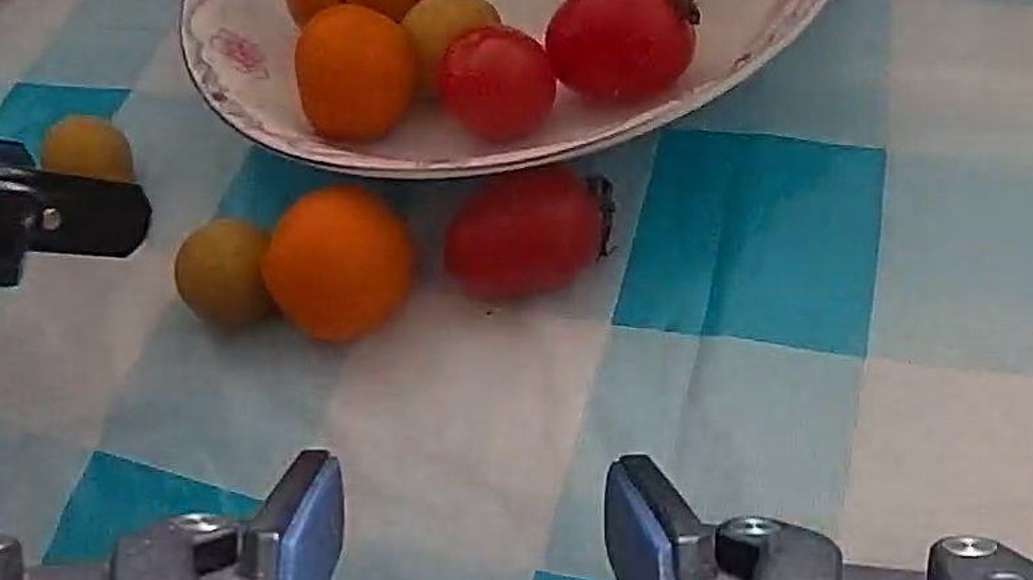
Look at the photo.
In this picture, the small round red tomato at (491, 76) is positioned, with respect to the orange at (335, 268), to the right.
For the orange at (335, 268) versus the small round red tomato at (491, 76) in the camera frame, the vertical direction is down.
